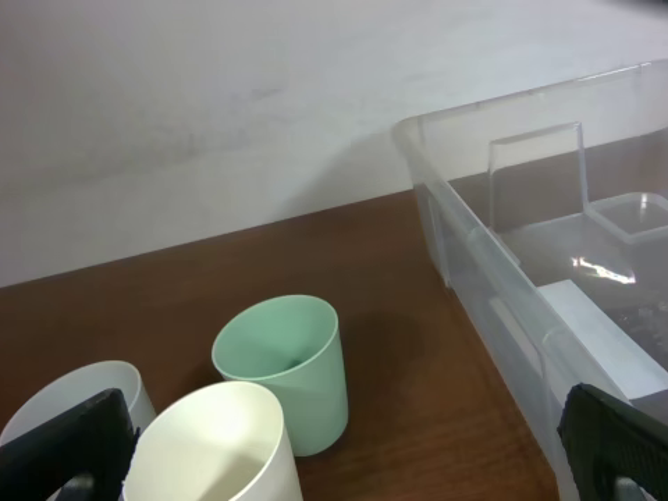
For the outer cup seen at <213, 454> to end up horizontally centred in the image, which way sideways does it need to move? right
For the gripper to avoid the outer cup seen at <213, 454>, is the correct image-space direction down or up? up
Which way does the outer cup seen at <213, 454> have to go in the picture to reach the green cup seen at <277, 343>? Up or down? up
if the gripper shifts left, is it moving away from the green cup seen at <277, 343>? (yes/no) No.
